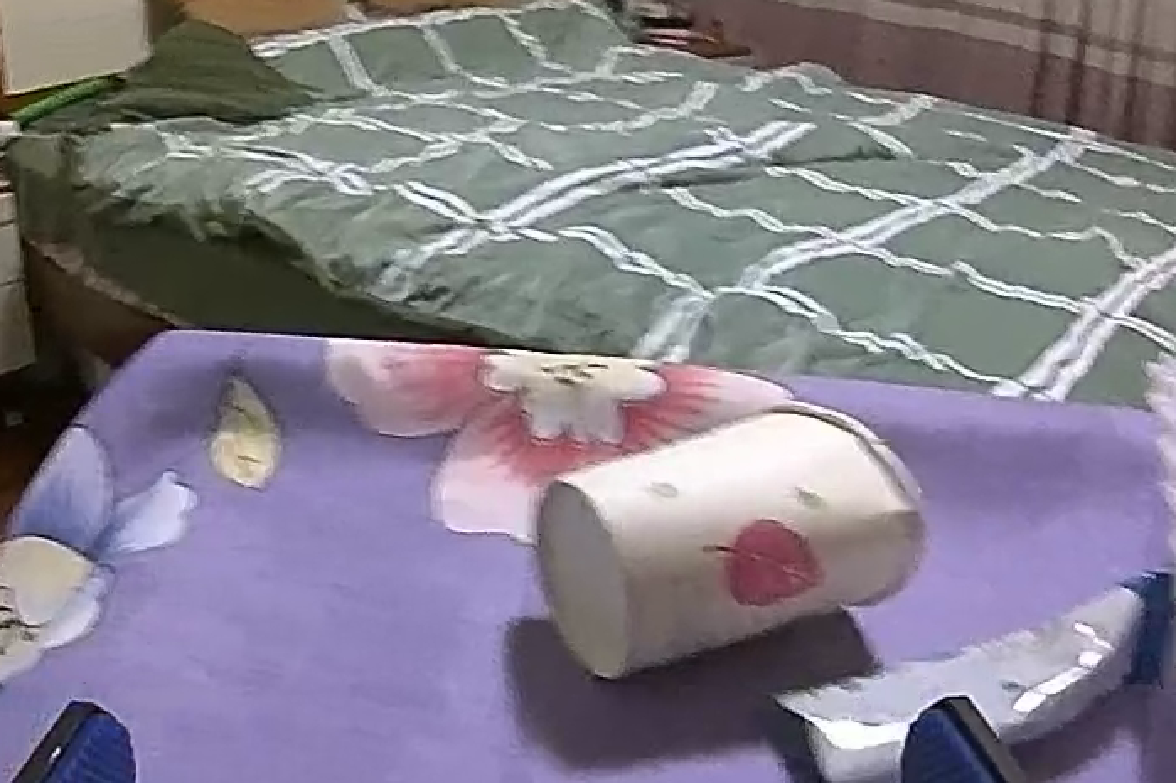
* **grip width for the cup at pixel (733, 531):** 2.1 inches
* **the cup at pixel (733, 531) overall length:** 4.0 inches
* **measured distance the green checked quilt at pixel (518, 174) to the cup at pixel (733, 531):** 45.0 inches
